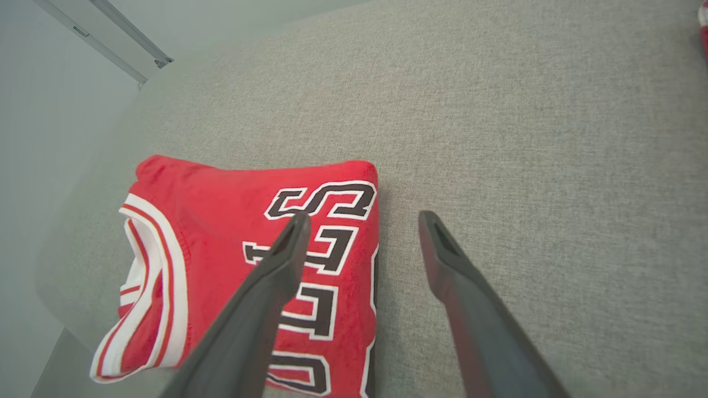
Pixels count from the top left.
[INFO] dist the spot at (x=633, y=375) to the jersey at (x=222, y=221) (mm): 219
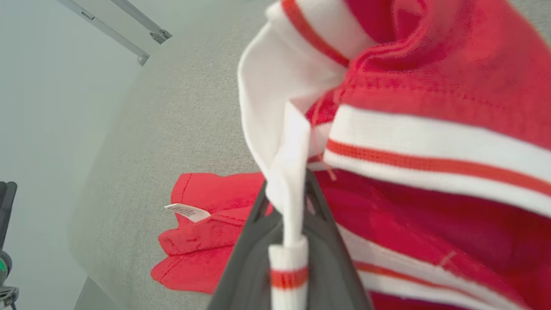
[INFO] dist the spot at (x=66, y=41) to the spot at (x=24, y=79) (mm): 168
